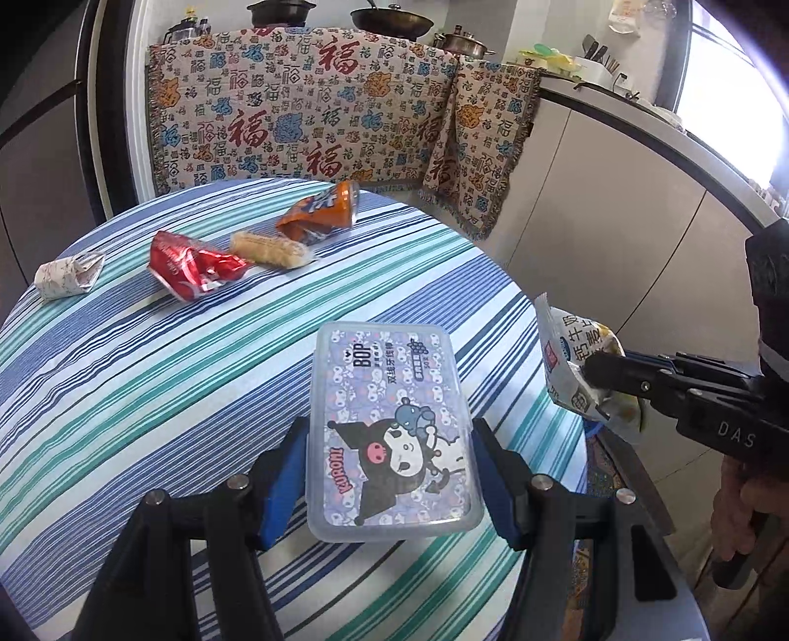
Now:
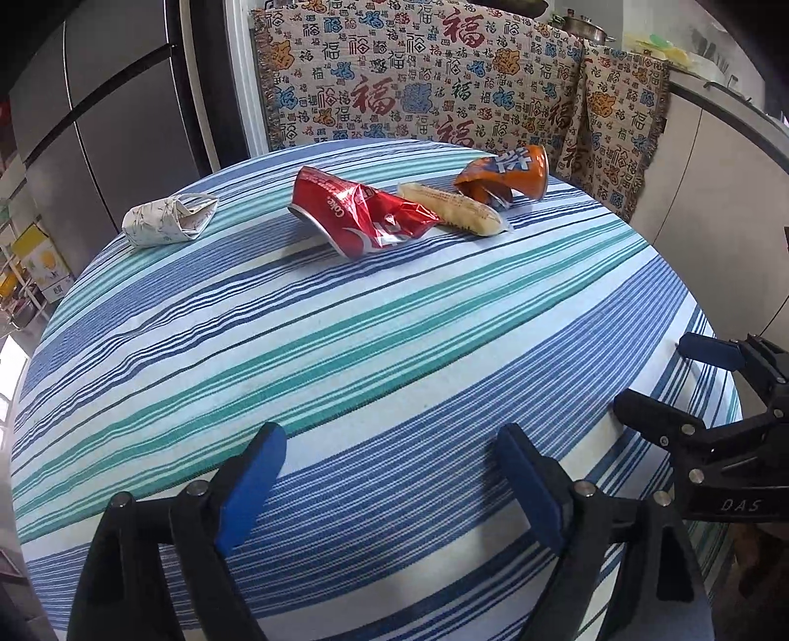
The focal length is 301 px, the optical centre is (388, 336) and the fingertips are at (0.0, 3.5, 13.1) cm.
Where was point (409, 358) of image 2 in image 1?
[224, 368]
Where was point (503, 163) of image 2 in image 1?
[316, 202]
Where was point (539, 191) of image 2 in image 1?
[345, 222]
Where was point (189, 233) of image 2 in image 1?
[84, 287]
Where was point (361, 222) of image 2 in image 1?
[190, 276]
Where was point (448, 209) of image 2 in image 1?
[266, 250]
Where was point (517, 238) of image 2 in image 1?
[324, 265]
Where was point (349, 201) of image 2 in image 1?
[182, 262]
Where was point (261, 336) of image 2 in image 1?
[135, 364]
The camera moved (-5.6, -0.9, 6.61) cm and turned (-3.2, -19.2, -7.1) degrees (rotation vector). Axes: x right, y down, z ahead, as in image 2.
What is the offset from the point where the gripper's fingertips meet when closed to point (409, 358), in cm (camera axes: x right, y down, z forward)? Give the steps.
Match in image 1: (224, 368)
Lens distortion: too large to triangulate
Depth ~ 14.0 cm
Right of the camera = (x - centre x) * depth / focal length = (409 - 388) * 14.0 / 301 = 1.0 cm
Down from the camera = (y - centre y) * depth / focal length = (358 - 336) * 14.0 / 301 = 1.0 cm
From the fingertips = (right, down, depth) - fingertips = (1.0, 1.0, 14.0) - (0.0, 3.5, 13.1) = (1.0, -2.5, 0.9) cm
Between the fingers? no
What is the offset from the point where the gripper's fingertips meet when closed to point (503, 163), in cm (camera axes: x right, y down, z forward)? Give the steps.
Match in image 1: (316, 202)
Lens distortion: too large to triangulate
Depth ~ 20.3 cm
Right of the camera ~ 9.4 cm
Down from the camera ~ -14.1 cm
From the fingertips = (right, down, depth) - fingertips = (9.4, -14.1, 20.3) - (0.0, 3.5, 13.1) = (9.4, -17.6, 7.2) cm
Between the fingers? no
